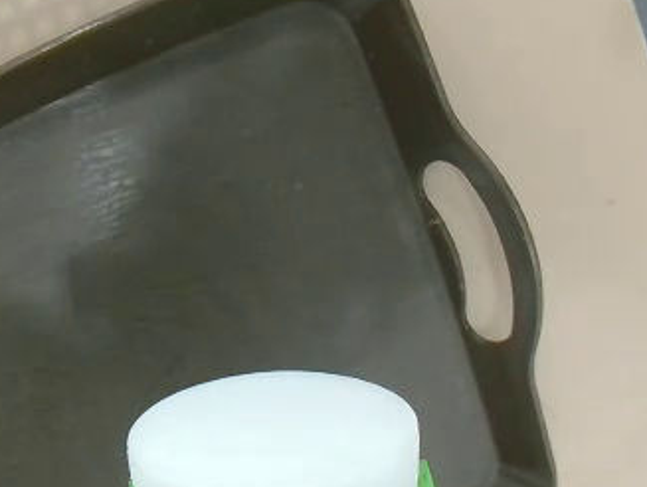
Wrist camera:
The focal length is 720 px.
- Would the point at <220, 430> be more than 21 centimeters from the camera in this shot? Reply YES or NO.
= NO
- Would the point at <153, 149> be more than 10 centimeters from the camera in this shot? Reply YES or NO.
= YES
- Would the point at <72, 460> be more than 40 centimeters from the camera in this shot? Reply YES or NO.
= NO
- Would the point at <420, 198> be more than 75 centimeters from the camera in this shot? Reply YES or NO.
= NO
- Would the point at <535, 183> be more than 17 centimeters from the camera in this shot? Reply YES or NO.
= YES
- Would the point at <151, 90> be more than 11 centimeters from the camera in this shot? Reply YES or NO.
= YES
